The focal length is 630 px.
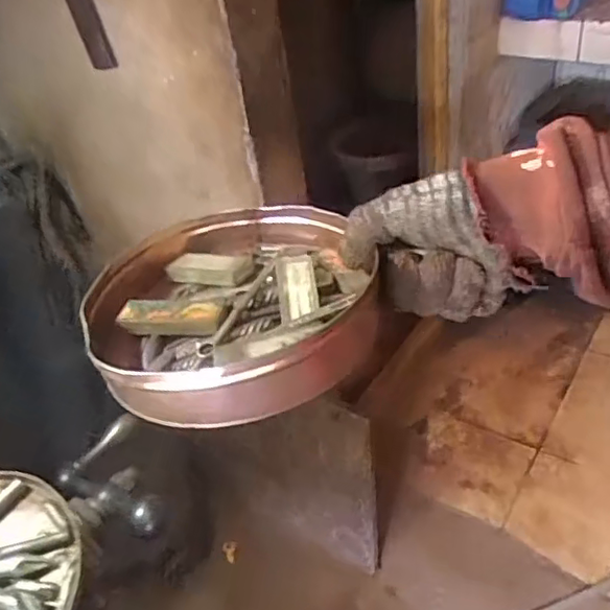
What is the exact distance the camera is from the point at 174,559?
4.580ft

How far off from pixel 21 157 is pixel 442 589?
1.145 m

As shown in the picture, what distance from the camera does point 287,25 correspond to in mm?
1506

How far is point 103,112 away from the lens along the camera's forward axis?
1.020 meters

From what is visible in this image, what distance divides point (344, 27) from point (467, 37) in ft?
1.050

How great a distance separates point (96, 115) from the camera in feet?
3.404

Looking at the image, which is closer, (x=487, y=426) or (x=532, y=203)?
(x=532, y=203)

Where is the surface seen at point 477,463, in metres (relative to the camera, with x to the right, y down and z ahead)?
(0.402, 0.367, 1.440)

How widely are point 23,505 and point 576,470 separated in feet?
4.114

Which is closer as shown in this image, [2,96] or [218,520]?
[2,96]

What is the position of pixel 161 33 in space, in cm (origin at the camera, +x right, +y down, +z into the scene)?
(-18.7, -35.5, 82.5)

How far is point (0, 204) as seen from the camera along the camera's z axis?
118.6 cm

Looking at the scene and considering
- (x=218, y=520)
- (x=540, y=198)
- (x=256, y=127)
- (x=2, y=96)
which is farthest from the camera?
(x=218, y=520)

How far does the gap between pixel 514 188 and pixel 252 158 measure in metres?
0.578

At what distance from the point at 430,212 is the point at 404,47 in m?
1.414

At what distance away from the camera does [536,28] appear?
1406 mm

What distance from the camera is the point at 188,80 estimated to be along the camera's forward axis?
0.862 m

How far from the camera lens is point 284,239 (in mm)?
531

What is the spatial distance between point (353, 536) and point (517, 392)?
624 mm

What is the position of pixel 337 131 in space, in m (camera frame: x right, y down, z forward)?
(0.102, -0.536, 1.922)

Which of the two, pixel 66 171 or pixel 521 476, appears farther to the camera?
pixel 521 476

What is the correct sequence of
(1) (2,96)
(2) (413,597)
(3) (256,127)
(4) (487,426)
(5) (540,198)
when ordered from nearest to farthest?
(5) (540,198) < (3) (256,127) < (1) (2,96) < (2) (413,597) < (4) (487,426)

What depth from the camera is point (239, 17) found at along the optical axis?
806 mm
